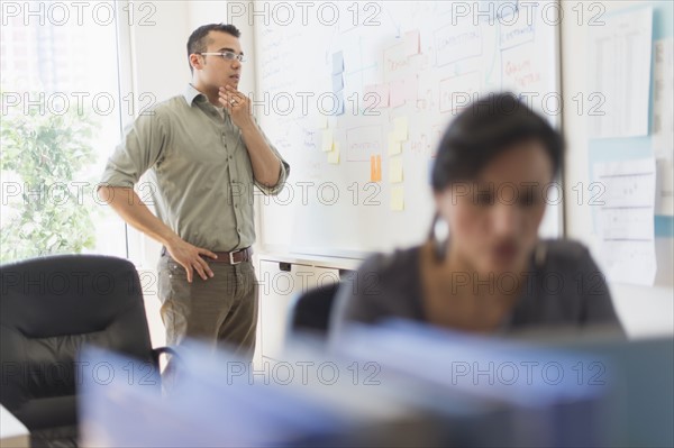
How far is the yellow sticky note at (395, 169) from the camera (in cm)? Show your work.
Edge pixels: (395, 156), (395, 182)
Real span ≈ 9.2 cm
Span in pixels = 182 − 156 = 26 px
Focal length ≈ 810 px
Depth = focal length × real span ÷ span in pixels = 810 × 9.2 ÷ 26 = 286.6 cm
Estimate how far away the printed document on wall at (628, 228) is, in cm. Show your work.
Edge pixels: (624, 159), (624, 282)
Real span ≈ 29.7 cm
Span in pixels = 282 − 159 = 123 px
Depth = focal length × real span ÷ span in pixels = 810 × 29.7 ÷ 123 = 195.6 cm
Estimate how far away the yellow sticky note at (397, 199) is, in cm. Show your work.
Edge pixels: (397, 185), (397, 211)
Real span ≈ 9.2 cm
Span in pixels = 211 − 185 = 26 px
Depth = focal length × real span ÷ span in pixels = 810 × 9.2 ÷ 26 = 286.6 cm
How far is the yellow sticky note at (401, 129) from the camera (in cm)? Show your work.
Edge pixels: (400, 116), (400, 141)
Real span ≈ 8.5 cm
Span in pixels = 141 − 116 = 25 px
Depth = focal length × real span ÷ span in pixels = 810 × 8.5 ÷ 25 = 275.4 cm
